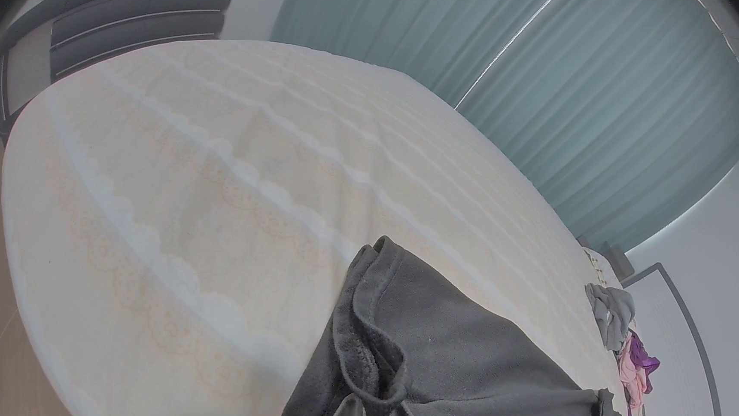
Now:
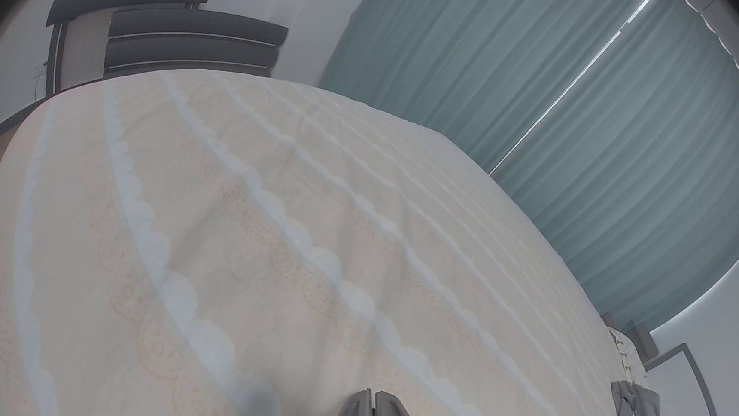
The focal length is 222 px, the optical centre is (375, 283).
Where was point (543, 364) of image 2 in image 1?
[508, 242]
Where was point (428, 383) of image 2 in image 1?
[414, 225]
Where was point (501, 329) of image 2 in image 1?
[466, 210]
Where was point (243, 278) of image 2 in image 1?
[283, 160]
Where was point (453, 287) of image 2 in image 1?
[424, 177]
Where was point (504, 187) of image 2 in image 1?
[472, 120]
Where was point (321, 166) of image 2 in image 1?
[310, 101]
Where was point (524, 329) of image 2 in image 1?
[488, 216]
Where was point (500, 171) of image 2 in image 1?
[466, 104]
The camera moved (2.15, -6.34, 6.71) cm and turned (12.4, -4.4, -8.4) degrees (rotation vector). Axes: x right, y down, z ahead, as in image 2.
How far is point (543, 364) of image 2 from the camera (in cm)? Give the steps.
Match in image 1: (508, 242)
Lens distortion: too large to triangulate
Depth by eye ≈ 21.8 cm
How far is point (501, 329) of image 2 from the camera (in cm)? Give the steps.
Match in image 1: (466, 210)
Lens distortion: too large to triangulate
Depth by eye ≈ 20.4 cm
